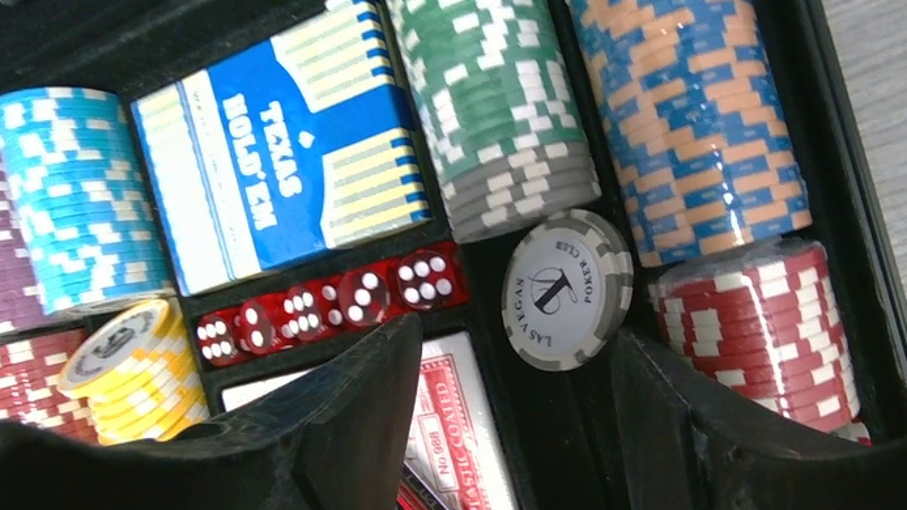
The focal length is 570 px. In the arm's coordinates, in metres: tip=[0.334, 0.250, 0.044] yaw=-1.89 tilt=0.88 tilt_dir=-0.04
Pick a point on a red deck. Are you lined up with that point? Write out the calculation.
Red deck: pixel (469, 446)
Where the gripper would land if it went straight down: (511, 335)
Error right in the picture: about -0.013 m
Error up in the picture: about -0.033 m
Picture right, in the arm's axes = (cos(yaw), sin(yaw)) = (cos(-1.89), sin(-1.89)) = (-0.314, -0.949)
Picture up, in the arm's axes = (-sin(yaw), cos(yaw)) = (0.949, -0.314)
Move = error right * picture right + error up * picture up = -0.013 * (-0.314, -0.949) + (-0.033) * (0.949, -0.314) = (-0.027, 0.023) m
Target = tip + move = (0.334, 0.250) + (-0.027, 0.023) = (0.307, 0.273) m
Length of the move = sqrt((-0.027)^2 + 0.023^2) = 0.035 m
Lined up (within 0.02 m)? 0.035 >= 0.02, so no
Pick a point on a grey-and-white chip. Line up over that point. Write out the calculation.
Grey-and-white chip: pixel (566, 289)
Where the gripper would land if it went straight down: (511, 335)
Error right in the picture: about 0.018 m
Error up in the picture: about 0.013 m
Picture right, in the arm's axes = (cos(yaw), sin(yaw)) = (cos(-1.89), sin(-1.89)) = (-0.314, -0.949)
Picture up, in the arm's axes = (-sin(yaw), cos(yaw)) = (0.949, -0.314)
Move = error right * picture right + error up * picture up = 0.018 * (-0.314, -0.949) + 0.013 * (0.949, -0.314) = (0.007, -0.021) m
Target = tip + move = (0.334, 0.250) + (0.007, -0.021) = (0.341, 0.229) m
Length of the move = sqrt(0.007^2 + (-0.021)^2) = 0.022 m
Lined up to begin with (within 0.02 m)? 0.022 >= 0.02, so no
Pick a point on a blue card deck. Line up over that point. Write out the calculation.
Blue card deck: pixel (280, 152)
Where the gripper would land if it went straight down: (511, 335)
Error right in the picture: about -0.071 m
Error up in the picture: about 0.051 m
Picture right, in the arm's axes = (cos(yaw), sin(yaw)) = (cos(-1.89), sin(-1.89)) = (-0.314, -0.949)
Picture up, in the arm's axes = (-sin(yaw), cos(yaw)) = (0.949, -0.314)
Move = error right * picture right + error up * picture up = -0.071 * (-0.314, -0.949) + 0.051 * (0.949, -0.314) = (0.071, 0.051) m
Target = tip + move = (0.334, 0.250) + (0.071, 0.051) = (0.405, 0.301) m
Length of the move = sqrt(0.071^2 + 0.051^2) = 0.087 m
Lined up to begin with (within 0.02 m)? 0.087 >= 0.02, so no
